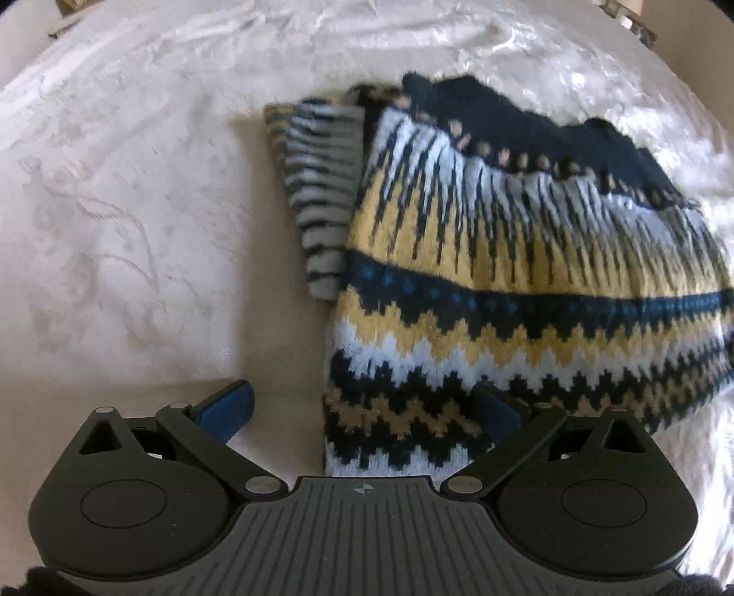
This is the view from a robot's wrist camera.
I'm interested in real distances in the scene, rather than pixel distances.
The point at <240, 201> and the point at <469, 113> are 15.5 cm apart.
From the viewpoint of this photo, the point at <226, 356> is 12.8 cm away.
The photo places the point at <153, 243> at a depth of 14.1 cm.
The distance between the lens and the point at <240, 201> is 15.8 cm.
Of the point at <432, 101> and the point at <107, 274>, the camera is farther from the point at <432, 101>.
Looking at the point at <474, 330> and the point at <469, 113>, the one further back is the point at <469, 113>.
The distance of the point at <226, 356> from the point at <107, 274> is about 7.8 cm.
